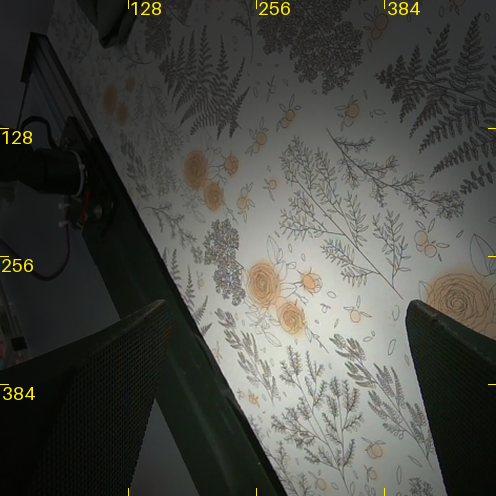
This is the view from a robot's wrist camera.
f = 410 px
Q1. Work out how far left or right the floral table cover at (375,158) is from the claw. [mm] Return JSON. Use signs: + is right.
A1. {"right_mm": 59}

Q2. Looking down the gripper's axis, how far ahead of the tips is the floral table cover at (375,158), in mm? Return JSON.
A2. {"answer_mm": 157}

